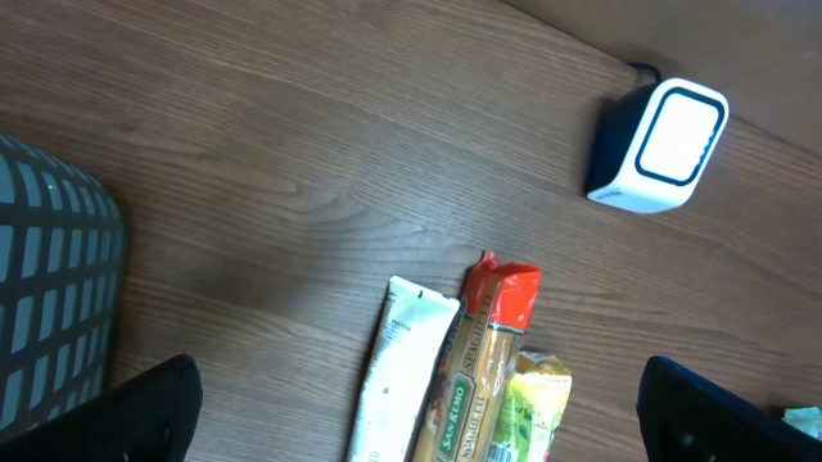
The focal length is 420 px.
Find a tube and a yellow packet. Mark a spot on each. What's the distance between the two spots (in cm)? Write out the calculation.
Tube: pixel (418, 309), depth: about 38.0 cm
Yellow packet: pixel (537, 386), depth: about 40.7 cm
Gap in the image plane: about 14.2 cm
Depth gap = 40.7 - 38.0 = 2.7 cm
Total distance = sqrt(gap in the image plane^2 + depth gap^2) = sqrt(14.2^2 + 2.7^2) = 14.5 cm
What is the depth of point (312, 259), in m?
0.39
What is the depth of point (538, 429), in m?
0.41
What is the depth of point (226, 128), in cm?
37.7
